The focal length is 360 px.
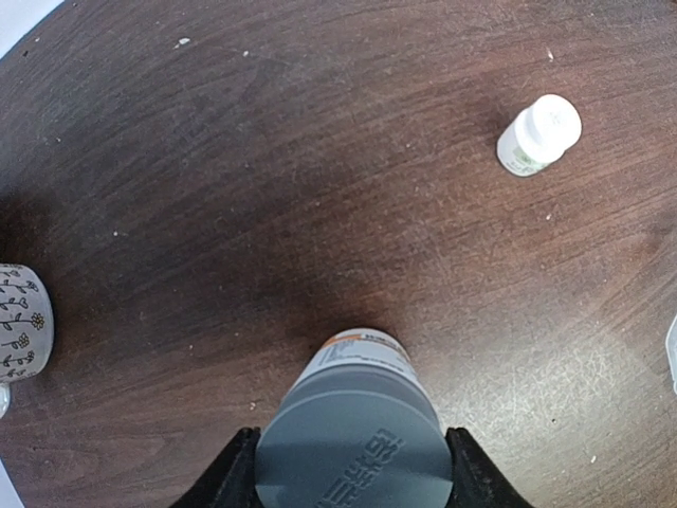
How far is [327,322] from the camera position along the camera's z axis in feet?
0.613

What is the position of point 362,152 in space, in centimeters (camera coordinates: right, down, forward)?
(0.8, -6.1, 18.9)

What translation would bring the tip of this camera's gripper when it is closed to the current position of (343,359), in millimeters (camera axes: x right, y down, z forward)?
(-3, -22, 21)

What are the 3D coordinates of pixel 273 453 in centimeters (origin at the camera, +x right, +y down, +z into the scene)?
(-1.8, 4.6, 7.8)

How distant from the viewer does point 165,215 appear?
7.71 inches

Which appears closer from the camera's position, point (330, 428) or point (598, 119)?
point (330, 428)

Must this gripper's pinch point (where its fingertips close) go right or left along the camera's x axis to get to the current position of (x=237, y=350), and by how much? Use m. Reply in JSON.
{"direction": "left", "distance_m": 0.063}

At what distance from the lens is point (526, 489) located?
6.87 inches

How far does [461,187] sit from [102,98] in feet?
0.857

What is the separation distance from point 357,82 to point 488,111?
79 millimetres

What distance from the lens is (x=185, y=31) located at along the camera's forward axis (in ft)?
0.659

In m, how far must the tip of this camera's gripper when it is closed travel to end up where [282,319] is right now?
0.105

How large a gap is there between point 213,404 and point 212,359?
28mm

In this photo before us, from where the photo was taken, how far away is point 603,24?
0.179m

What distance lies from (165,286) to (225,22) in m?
0.182

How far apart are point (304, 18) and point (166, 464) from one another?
308 millimetres

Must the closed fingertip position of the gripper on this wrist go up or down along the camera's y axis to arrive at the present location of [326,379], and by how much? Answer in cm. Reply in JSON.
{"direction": "up", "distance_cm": 2.2}

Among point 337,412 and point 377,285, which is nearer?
point 337,412

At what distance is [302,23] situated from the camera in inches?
7.65

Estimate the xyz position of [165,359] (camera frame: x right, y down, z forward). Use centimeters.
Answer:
(-11.1, 5.8, 19.3)

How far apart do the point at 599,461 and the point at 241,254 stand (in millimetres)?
265

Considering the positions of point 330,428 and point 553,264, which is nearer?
point 330,428

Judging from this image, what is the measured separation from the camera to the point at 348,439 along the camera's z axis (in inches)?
3.01

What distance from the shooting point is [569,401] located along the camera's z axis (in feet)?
0.575

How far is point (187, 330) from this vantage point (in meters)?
0.192
